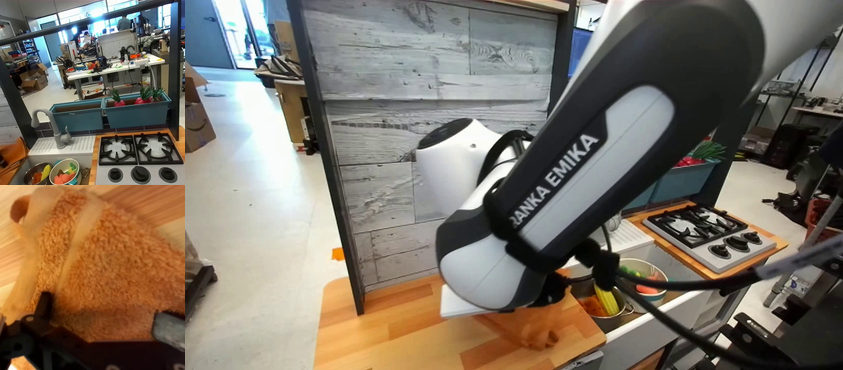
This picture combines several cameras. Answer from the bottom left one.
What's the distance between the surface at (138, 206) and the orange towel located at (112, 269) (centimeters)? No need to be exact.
4 centimeters
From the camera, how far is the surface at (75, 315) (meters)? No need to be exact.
0.13 meters
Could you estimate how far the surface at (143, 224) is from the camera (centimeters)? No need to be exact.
11 centimeters
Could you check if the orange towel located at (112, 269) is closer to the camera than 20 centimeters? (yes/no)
Yes
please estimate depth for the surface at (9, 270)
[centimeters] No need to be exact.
16 centimeters
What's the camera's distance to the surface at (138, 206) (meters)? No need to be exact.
0.11 meters
